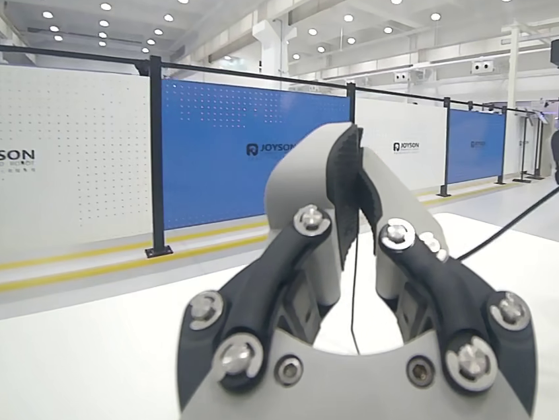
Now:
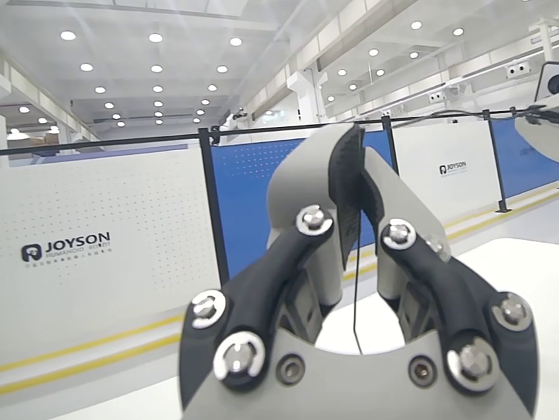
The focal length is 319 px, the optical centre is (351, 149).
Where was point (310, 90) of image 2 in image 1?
[276, 43]
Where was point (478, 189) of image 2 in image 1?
[425, 171]
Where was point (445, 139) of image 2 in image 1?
[403, 119]
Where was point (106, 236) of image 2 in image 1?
[30, 154]
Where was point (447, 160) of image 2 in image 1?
[401, 138]
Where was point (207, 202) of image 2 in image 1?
[150, 137]
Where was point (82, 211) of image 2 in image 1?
[6, 123]
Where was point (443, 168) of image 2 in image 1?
[396, 146]
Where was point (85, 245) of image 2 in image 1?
[6, 160]
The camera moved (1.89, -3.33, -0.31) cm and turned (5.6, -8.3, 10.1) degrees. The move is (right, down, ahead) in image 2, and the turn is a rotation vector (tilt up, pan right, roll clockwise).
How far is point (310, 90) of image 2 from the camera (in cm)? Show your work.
In image 1: (276, 43)
Lens distortion: small
With the camera's turn undone = (276, 43) rotated by (-5.6, 8.3, -10.1) degrees = (311, 89)
Parallax in x = 311 - 310 = 1 px, too small to triangulate
Depth by eye: about 660.0 cm
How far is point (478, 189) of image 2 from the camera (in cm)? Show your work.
In image 1: (425, 171)
Lens distortion: small
With the camera's turn undone = (425, 171) rotated by (-5.6, 8.3, -10.1) degrees = (482, 186)
Parallax in x = 482 - 478 = 4 px, too small to triangulate
Depth by eye: about 328.6 cm
